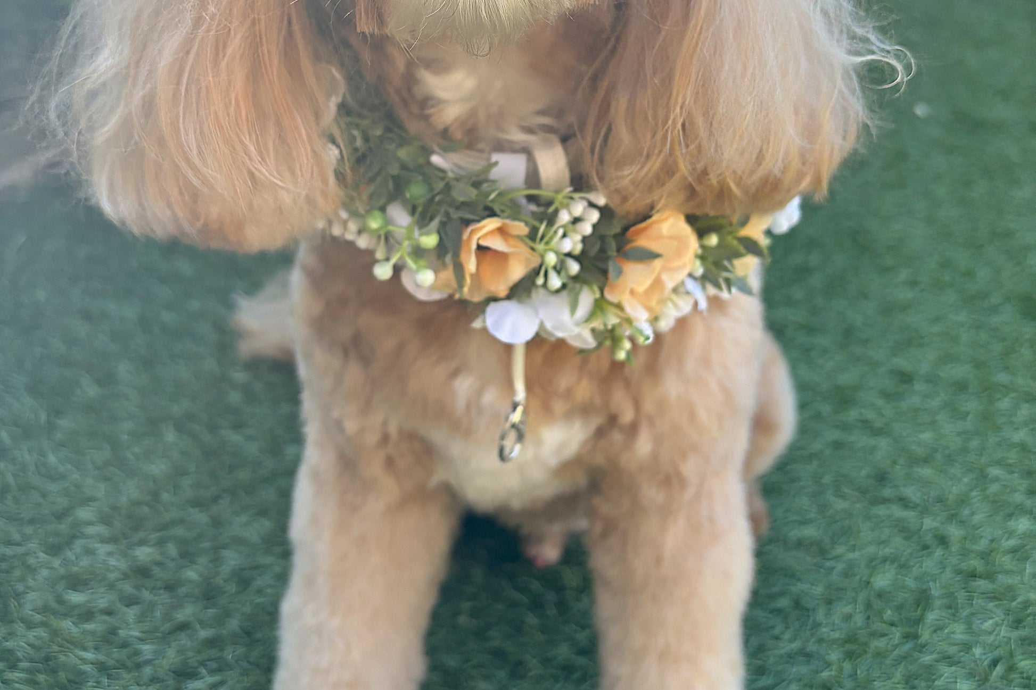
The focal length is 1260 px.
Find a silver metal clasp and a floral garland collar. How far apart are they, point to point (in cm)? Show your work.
Silver metal clasp: pixel (513, 432), depth ~ 50.0 cm
Floral garland collar: pixel (532, 246), depth ~ 48.2 cm
Difference across the image ~ 7.3 cm
Depth difference = 50.0 - 48.2 = 1.8 cm
Total distance = sqrt(difference across the image**2 + depth difference**2) = sqrt(7.3**2 + 1.8**2) = 7.5 cm
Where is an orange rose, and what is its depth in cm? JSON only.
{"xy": [656, 271], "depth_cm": 47.6}
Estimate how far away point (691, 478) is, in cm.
51.1
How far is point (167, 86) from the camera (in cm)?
45.1
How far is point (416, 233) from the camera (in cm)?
48.3
